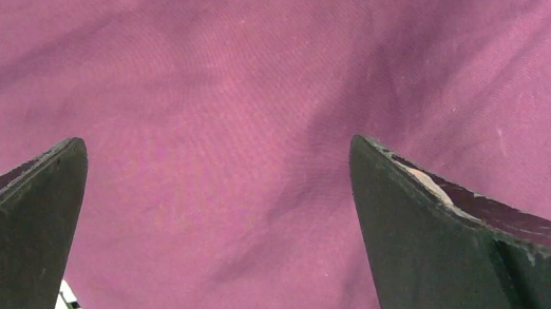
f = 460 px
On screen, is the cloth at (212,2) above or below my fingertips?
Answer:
Above.
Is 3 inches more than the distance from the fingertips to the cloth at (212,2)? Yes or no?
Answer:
No.
